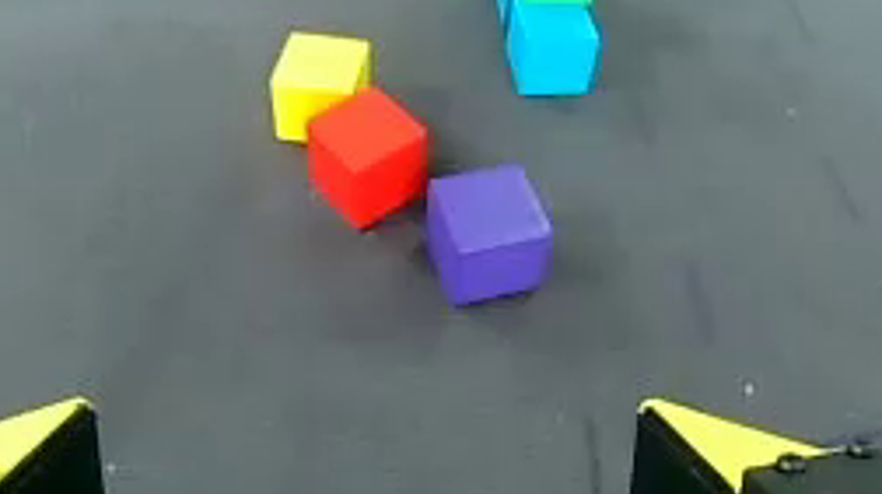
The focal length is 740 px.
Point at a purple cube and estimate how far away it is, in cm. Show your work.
Position in the image: (484, 229)
Opposite edges: (477, 169), (501, 300)
Apparent size = √((501 − 477)² + (300 − 169)²) = 133 px
Physical size ≈ 4.2 cm
Depth = focal length × physical size ÷ apparent size = 740 × 4.2 ÷ 133 = 23.4 cm
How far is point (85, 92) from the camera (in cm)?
30.2
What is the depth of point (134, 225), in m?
0.252
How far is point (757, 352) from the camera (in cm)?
21.7
